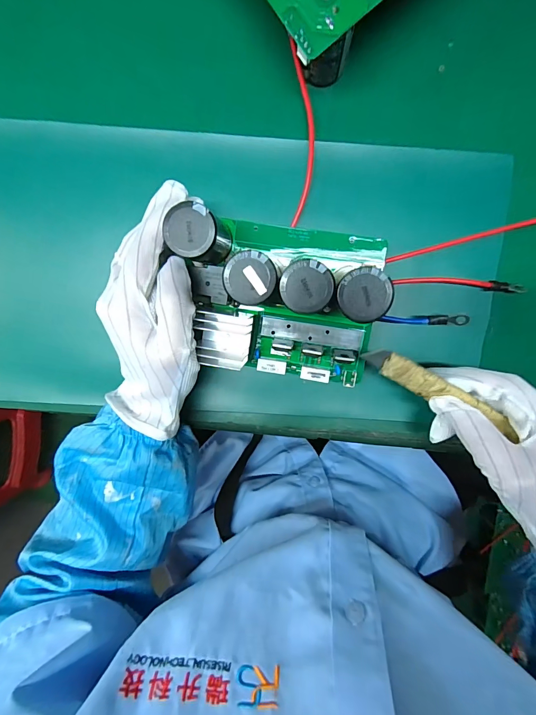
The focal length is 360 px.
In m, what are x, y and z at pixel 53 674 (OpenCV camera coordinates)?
(-0.123, 0.182, 0.207)

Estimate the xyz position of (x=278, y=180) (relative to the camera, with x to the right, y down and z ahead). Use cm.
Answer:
(0.9, -14.2, 28.7)

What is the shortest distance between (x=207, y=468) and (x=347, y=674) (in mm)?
284

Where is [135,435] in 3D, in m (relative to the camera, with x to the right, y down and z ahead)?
(-0.095, 0.056, 0.256)

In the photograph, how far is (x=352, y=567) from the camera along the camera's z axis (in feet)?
0.785

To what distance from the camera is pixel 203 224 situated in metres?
0.220

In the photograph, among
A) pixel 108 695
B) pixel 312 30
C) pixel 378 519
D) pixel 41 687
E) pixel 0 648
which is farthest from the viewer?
pixel 378 519

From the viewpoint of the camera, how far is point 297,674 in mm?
193

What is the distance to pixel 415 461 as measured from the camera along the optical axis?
0.419 metres

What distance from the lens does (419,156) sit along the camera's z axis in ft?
0.941

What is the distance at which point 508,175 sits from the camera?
279mm

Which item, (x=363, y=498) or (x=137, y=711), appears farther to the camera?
(x=363, y=498)

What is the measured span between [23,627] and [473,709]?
0.923ft

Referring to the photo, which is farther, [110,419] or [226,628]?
[110,419]

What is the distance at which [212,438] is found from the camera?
443 mm

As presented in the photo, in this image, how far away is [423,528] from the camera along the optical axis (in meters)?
0.380

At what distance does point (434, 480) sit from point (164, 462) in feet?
1.025

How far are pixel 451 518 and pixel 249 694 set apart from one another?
0.313m

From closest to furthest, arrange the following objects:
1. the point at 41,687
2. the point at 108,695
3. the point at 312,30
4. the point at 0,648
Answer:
the point at 108,695 → the point at 41,687 → the point at 312,30 → the point at 0,648

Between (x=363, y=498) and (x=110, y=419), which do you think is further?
(x=363, y=498)

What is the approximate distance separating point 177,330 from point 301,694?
20.5 cm

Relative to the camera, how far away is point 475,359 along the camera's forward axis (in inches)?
11.87

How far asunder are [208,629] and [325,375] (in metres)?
0.176
